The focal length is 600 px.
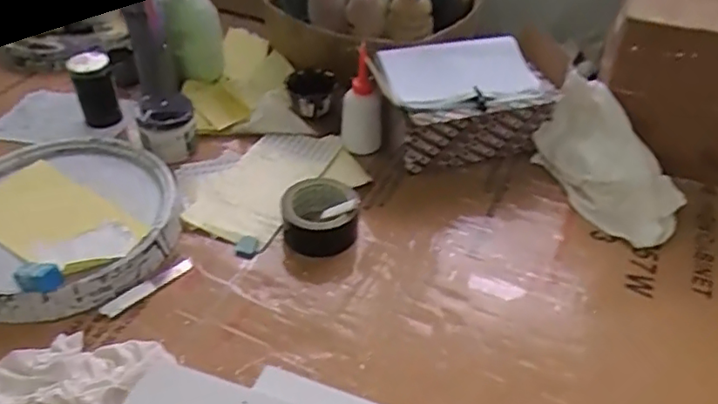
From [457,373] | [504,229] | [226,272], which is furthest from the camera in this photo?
[504,229]

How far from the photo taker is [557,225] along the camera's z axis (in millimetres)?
795

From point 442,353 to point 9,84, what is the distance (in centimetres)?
87.9

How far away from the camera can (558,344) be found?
0.637 metres

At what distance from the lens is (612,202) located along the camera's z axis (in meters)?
0.774

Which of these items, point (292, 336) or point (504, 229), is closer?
point (292, 336)

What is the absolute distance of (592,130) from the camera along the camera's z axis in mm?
806

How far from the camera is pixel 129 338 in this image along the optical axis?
0.639 metres

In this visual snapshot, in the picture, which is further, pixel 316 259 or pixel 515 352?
pixel 316 259

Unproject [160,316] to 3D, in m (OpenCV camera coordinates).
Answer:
(-0.213, 0.123, 0.647)

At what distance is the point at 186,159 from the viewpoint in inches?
31.96

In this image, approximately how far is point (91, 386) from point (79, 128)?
1.470 ft

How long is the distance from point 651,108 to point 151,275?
0.667 m

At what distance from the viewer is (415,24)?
83.5cm

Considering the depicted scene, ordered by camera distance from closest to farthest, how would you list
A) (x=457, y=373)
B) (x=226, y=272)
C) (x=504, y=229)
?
(x=457, y=373) → (x=226, y=272) → (x=504, y=229)

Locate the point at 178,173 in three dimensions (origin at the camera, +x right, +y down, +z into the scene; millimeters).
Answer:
(-238, -37, 793)

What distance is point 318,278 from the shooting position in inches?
27.72

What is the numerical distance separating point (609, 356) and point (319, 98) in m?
0.492

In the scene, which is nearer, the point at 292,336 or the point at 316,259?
the point at 292,336

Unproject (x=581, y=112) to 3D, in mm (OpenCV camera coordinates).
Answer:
(302, -121, 816)

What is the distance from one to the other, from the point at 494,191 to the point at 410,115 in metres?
0.162

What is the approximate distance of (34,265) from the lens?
2.107 feet

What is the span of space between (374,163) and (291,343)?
0.315 meters
